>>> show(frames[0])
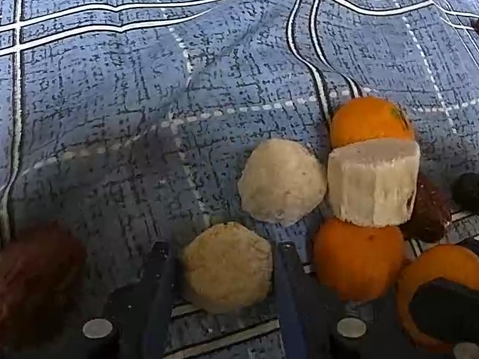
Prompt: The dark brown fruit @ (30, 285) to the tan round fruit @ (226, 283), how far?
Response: 57 mm.

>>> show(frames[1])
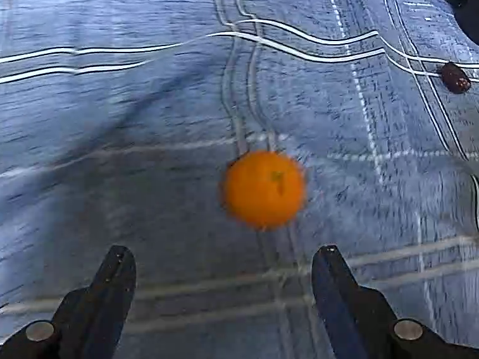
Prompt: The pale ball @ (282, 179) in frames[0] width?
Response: 30 mm.

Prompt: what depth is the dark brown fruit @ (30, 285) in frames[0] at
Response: 95 mm.

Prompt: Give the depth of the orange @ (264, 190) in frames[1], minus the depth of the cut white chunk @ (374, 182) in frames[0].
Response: 56 mm.

